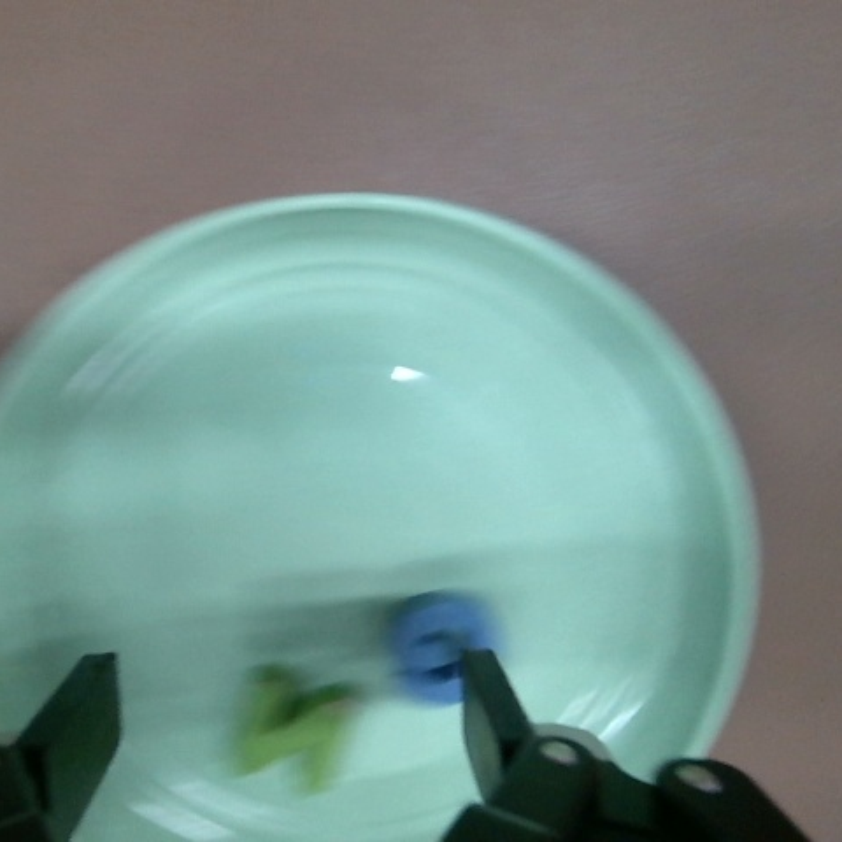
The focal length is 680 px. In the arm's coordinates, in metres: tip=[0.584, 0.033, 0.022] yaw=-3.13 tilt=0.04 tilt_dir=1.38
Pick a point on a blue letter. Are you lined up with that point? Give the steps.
Blue letter: pixel (434, 641)
Spot straight below the gripper: (295, 622)
Gap right in the picture ≈ 0.039 m
Gap up in the picture ≈ -0.004 m
Picture right, in the arm's axes = (cos(yaw), sin(yaw)) = (cos(-3.13), sin(-3.13)) = (-1.000, -0.012)
Picture up, in the arm's axes = (-sin(yaw), cos(yaw)) = (0.012, -1.000)
Move = gap right × picture right + gap up × picture up = 0.039 × (-1.000, -0.012) + (-0.004) × (0.012, -1.000) = (-0.039, 0.004) m
Target = tip + move = (0.584, 0.033) + (-0.039, 0.004) = (0.545, 0.037) m
Length of the move = √((-0.039)² + 0.004²) = 0.039 m
Lined up (within 0.02 m)? 0.039 ≥ 0.02, so no
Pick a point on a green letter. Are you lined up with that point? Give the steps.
Green letter: pixel (295, 720)
Spot straight below the gripper: (295, 622)
Gap right in the picture ≈ 0.000 m
Gap up in the picture ≈ -0.028 m
Picture right, in the arm's axes = (cos(yaw), sin(yaw)) = (cos(-3.13), sin(-3.13)) = (-1.000, -0.012)
Picture up, in the arm's axes = (-sin(yaw), cos(yaw)) = (0.012, -1.000)
Move = gap right × picture right + gap up × picture up = 0.000 × (-1.000, -0.012) + (-0.028) × (0.012, -1.000) = (0.000, 0.028) m
Target = tip + move = (0.584, 0.033) + (0.000, 0.028) = (0.584, 0.061) m
Length of the move = √(0.000² + 0.028²) = 0.028 m
Lined up (within 0.02 m)? 0.028 ≥ 0.02, so no
